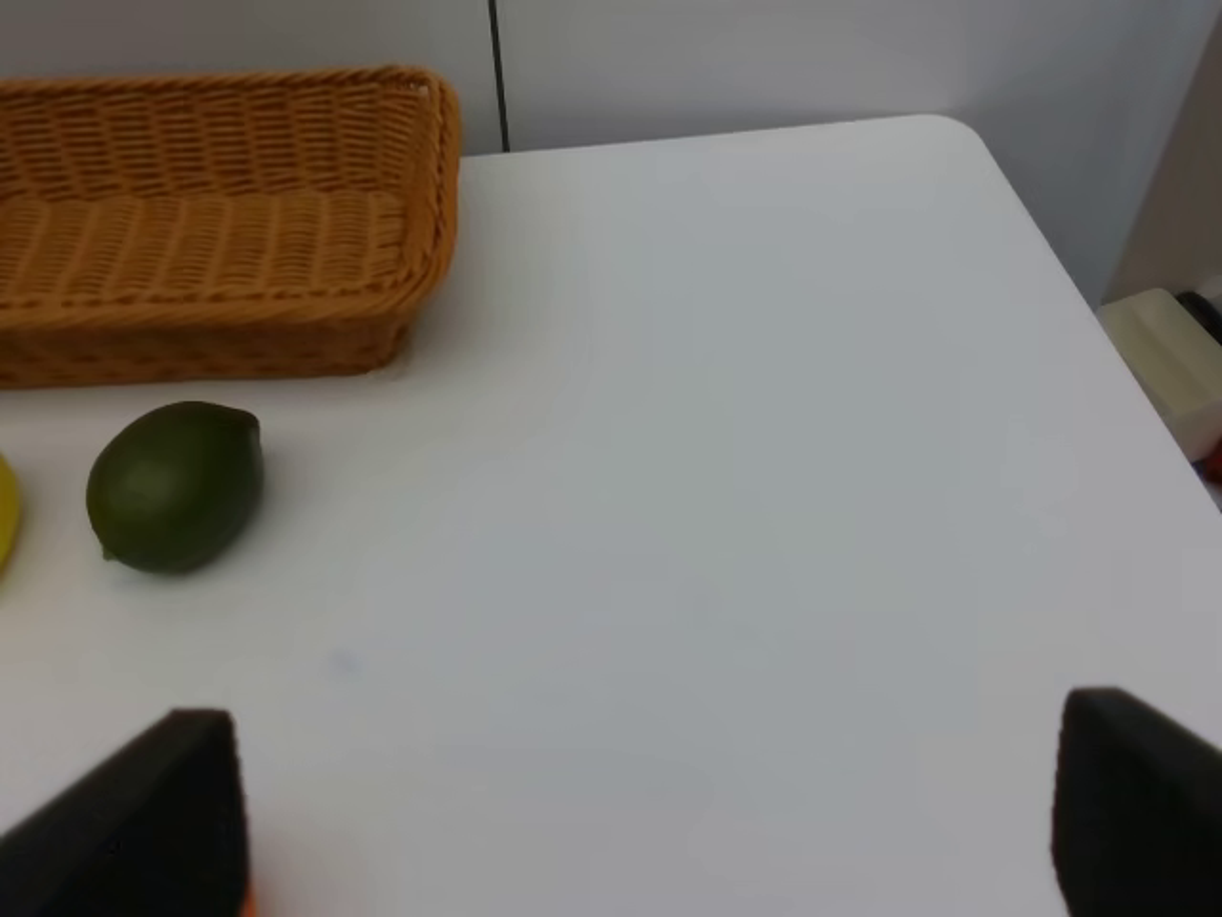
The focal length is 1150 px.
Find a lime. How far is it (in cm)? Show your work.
Pixel: (174, 488)
Endpoints: (175, 404), (175, 574)
Size in pixels = 574 - 404 = 170 px
Actual size ~ 7.0 cm
Depth = focal length * actual size / size in pixels = 1150 * 7.0 / 170 = 47.4 cm
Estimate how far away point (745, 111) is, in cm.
69.9
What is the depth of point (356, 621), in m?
0.45
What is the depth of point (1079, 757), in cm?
11.3
